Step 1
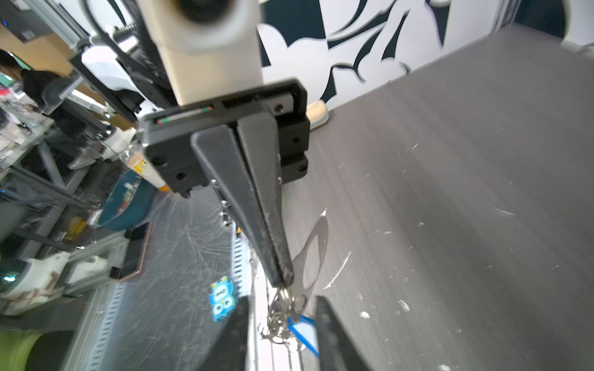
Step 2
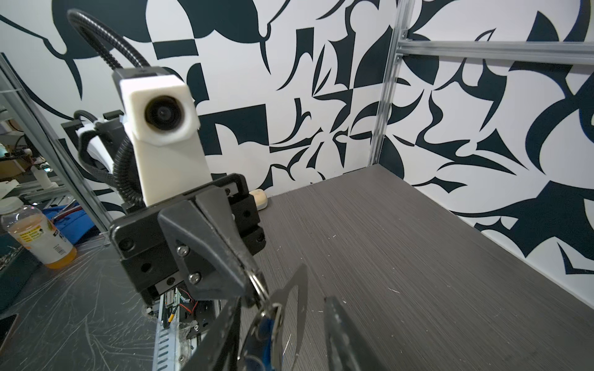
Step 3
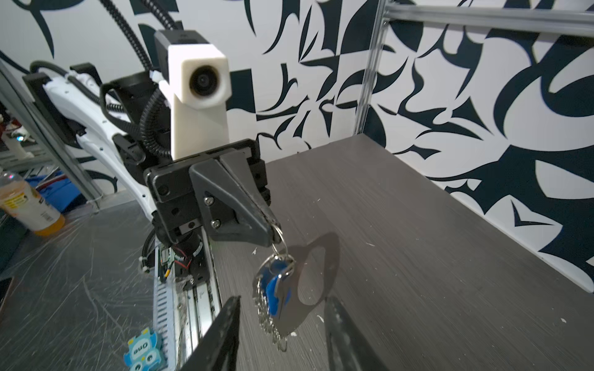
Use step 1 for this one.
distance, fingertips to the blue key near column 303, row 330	2 centimeters.
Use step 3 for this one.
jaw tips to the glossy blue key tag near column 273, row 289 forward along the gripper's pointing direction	3 centimeters.
